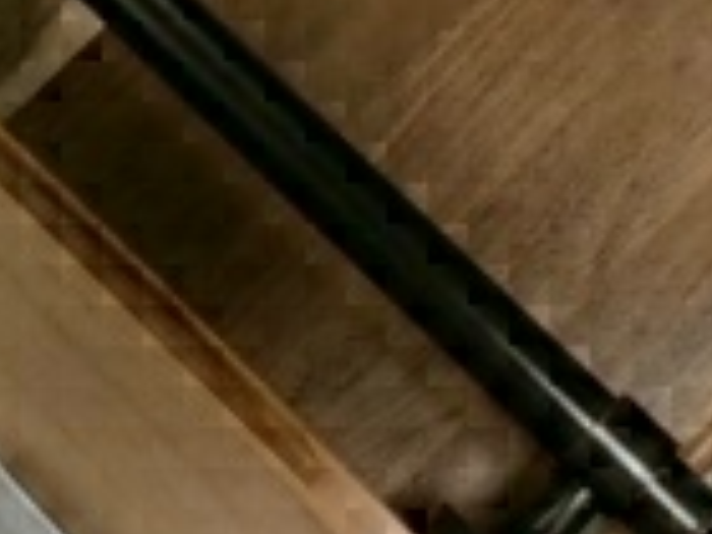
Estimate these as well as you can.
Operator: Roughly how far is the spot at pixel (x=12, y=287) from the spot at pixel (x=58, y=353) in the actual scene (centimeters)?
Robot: 2.3
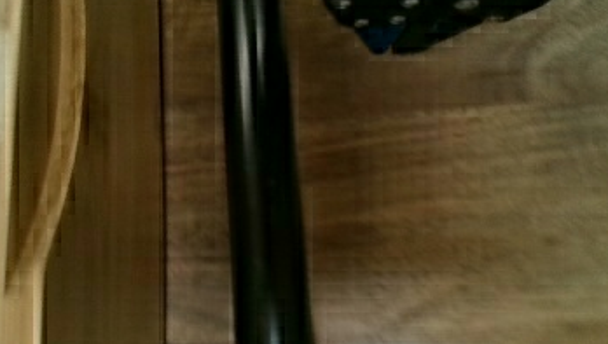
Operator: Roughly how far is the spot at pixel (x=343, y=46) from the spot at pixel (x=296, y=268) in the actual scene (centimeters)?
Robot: 12.5
